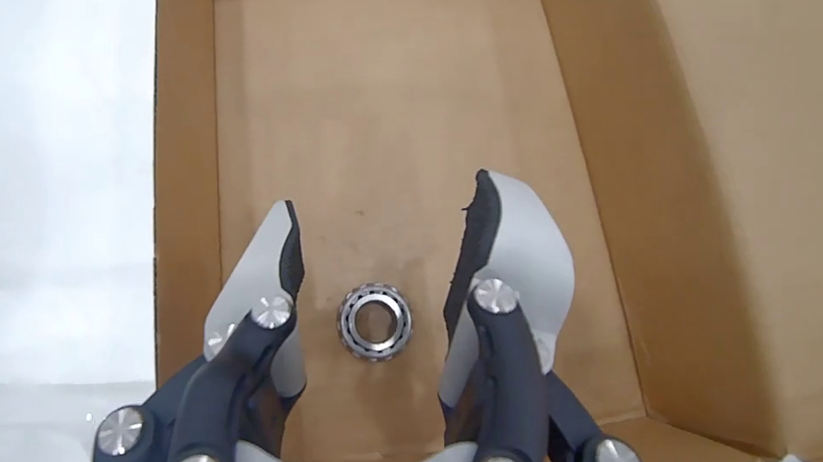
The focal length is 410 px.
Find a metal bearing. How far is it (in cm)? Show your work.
Location: (374, 323)
Edges: (374, 283), (374, 361)
Span in pixels = 361 - 283 = 78 px
Actual span ≈ 3.5 cm
Depth = focal length · actual span / span in pixels = 410 · 3.5 / 78 = 18.4 cm
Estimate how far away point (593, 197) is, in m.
0.210
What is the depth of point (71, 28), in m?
0.252
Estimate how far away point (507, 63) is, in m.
0.232
